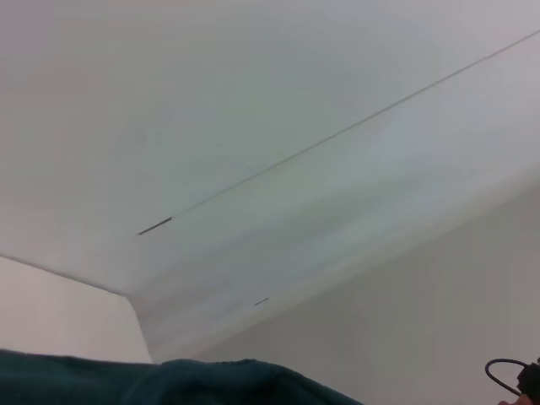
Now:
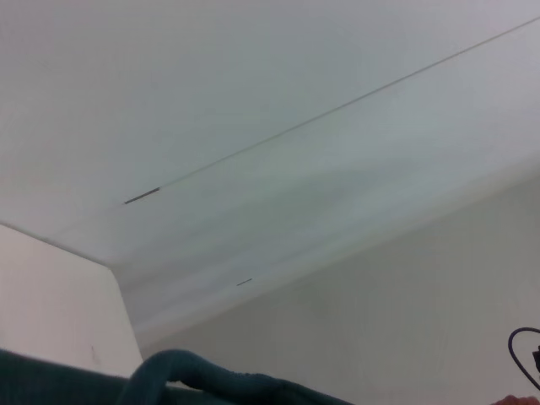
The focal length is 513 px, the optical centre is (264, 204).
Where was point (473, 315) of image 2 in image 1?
[492, 324]
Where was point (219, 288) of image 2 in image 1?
[235, 309]
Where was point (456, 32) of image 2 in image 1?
[451, 54]
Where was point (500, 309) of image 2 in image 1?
[519, 317]
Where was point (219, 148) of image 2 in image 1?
[226, 178]
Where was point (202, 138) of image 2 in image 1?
[209, 170]
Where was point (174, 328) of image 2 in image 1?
[192, 351]
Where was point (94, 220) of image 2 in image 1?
[109, 253]
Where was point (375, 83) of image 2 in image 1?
[374, 106]
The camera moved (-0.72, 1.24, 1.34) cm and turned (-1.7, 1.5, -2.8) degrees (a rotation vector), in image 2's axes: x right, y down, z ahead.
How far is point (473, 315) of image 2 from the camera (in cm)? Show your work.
Match in image 1: (492, 324)
Lens distortion: small
Corrected for the turn = (492, 324) rotated by (1.7, -1.5, 2.8) degrees = (469, 317)
Parallax in x = 469 - 473 = -4 px, too small to triangulate
Depth by eye ≈ 148.8 cm
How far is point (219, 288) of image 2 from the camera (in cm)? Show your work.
Match in image 1: (235, 309)
Lens distortion: small
Corrected for the turn = (235, 309) rotated by (1.7, -1.5, 2.8) degrees = (217, 292)
Parallax in y = 292 - 288 = 4 px, too small to triangulate
Depth by eye ≈ 121.3 cm
